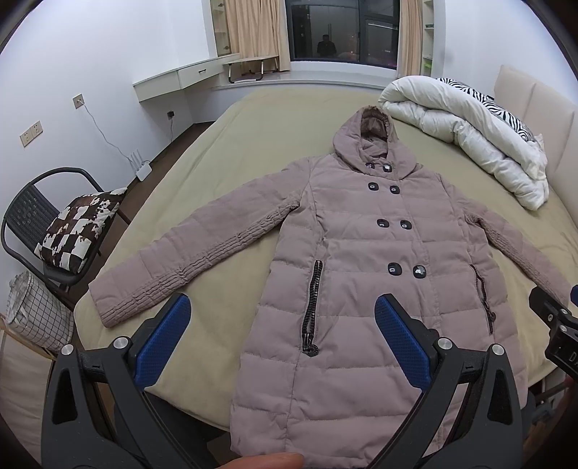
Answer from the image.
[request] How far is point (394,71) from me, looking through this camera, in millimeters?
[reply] 2200 millimeters, roughly.
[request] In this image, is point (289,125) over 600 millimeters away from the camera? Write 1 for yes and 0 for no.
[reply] 1
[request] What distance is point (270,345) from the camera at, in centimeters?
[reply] 31.9 centimeters, roughly.
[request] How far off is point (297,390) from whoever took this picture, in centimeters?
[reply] Approximately 26.8 centimeters.
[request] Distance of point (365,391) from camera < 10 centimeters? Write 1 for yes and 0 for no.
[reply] 0
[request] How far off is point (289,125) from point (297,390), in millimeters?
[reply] roughly 1025 millimeters
